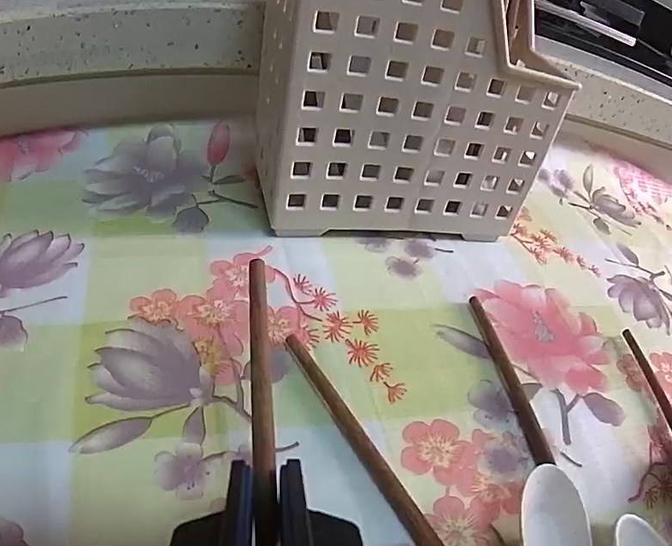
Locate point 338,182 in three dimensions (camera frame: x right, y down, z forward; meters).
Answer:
(0.002, -0.043, 0.250)

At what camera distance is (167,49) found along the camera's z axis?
0.866 ft

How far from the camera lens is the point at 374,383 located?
20.9cm

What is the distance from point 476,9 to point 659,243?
27.6 cm

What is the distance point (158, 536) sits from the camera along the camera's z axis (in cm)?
14.4

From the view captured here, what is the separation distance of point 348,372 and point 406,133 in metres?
0.11

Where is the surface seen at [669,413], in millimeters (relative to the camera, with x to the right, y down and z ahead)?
(175, 64, 227)

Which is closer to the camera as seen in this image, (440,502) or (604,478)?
(440,502)

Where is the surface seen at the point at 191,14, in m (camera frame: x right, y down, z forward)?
(-0.072, -0.143, 0.254)

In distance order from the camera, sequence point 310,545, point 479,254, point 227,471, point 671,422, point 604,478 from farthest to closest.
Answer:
point 479,254, point 671,422, point 604,478, point 227,471, point 310,545

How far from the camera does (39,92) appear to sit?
10.97 inches

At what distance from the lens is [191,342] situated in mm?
206

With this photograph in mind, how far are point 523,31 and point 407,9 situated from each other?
11.0 cm

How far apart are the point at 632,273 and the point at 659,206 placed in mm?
162

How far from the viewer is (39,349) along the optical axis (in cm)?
18.7

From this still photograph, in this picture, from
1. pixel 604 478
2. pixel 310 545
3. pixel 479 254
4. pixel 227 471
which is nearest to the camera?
pixel 310 545

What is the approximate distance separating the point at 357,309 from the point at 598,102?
271 millimetres

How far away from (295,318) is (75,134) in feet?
0.65

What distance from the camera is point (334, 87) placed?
0.21 meters

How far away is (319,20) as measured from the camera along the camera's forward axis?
198mm

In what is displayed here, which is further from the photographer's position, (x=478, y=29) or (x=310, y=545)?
(x=478, y=29)

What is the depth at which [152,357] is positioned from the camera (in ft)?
0.65

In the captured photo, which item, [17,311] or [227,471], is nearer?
[227,471]
